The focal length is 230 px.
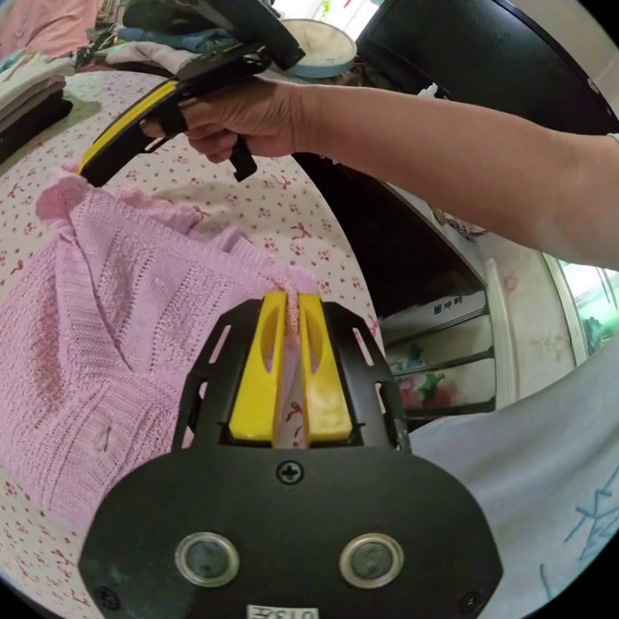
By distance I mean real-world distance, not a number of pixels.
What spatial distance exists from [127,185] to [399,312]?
3.324ft

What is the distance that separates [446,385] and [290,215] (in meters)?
0.616

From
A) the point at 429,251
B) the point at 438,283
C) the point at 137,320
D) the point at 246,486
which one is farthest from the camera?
the point at 438,283

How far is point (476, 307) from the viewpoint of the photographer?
2.014 feet

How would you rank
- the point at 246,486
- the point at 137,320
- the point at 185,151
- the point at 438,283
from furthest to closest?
the point at 438,283, the point at 185,151, the point at 137,320, the point at 246,486

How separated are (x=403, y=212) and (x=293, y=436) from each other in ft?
1.680

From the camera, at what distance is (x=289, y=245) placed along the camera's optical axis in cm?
29.4

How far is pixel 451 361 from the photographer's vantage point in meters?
0.607

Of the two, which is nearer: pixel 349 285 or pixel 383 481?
pixel 383 481

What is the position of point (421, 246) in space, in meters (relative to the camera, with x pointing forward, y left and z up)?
(0.576, -0.311, 0.167)

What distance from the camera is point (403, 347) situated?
2.735ft

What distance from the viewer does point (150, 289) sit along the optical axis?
0.585ft

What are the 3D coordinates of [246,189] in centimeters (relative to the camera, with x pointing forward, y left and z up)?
(29.2, 8.9, 17.2)

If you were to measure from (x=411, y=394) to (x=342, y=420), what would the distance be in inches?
28.67

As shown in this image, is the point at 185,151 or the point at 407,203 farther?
the point at 407,203

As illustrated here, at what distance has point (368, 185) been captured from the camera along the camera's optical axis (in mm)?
459

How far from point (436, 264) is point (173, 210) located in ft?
2.193

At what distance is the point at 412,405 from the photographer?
25.47 inches

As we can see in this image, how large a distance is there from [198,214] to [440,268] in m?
0.651

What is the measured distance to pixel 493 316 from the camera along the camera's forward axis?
543 millimetres

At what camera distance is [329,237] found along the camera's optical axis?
33.3 cm

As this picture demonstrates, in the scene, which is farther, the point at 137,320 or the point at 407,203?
the point at 407,203

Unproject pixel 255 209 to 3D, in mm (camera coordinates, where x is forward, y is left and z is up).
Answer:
(287, 73, 136)
